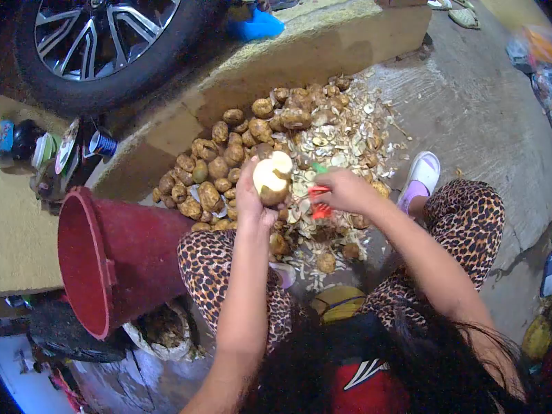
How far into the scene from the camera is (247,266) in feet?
0.98

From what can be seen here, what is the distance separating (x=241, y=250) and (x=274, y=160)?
0.14 m

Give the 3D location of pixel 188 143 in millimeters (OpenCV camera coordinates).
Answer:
(-345, -251, 769)

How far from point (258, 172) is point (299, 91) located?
1.670ft

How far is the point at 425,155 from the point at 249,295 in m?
0.69

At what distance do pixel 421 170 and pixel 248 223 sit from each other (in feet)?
1.98

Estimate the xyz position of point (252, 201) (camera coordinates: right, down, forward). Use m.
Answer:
(-0.034, -0.008, 0.311)

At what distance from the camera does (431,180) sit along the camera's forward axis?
56.5cm

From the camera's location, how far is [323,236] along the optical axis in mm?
698

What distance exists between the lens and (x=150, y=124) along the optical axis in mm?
565

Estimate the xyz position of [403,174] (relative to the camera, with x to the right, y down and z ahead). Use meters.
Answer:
(0.452, -0.116, 0.653)

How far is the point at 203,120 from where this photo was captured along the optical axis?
0.68 m

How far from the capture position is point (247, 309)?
28.8 cm

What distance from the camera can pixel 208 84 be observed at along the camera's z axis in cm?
52.6

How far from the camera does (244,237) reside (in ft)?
1.00

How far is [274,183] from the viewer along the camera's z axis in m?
0.30
